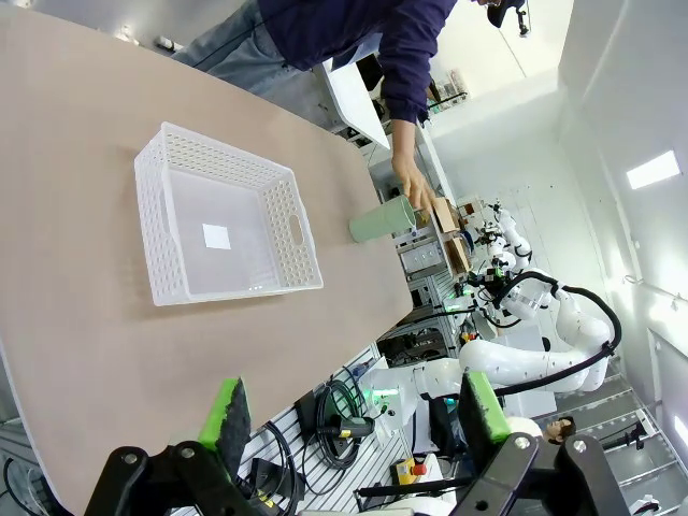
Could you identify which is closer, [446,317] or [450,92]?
[446,317]

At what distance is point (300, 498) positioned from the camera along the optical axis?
2.231 feet

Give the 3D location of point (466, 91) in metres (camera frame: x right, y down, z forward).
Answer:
(1.443, -2.023, 4.144)

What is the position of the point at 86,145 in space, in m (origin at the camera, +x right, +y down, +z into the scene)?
(-0.299, -0.137, 0.370)

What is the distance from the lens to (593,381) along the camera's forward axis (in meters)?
0.92

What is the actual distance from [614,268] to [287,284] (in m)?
4.47

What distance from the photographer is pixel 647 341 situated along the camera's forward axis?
3.09 m

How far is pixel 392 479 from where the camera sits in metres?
1.06

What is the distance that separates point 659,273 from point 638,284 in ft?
1.74

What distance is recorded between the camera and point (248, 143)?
682 mm

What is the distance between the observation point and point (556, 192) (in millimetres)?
4271

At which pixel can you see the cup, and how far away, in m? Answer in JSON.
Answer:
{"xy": [381, 219], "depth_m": 0.957}

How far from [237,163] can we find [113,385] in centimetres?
36.2

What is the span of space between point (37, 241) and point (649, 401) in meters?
4.83

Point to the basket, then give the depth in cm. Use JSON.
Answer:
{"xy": [152, 243], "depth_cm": 40.5}

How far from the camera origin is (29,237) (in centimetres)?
28.6

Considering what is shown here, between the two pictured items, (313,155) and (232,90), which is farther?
(313,155)

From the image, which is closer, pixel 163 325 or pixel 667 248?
pixel 163 325

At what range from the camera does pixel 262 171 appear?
61.3 centimetres
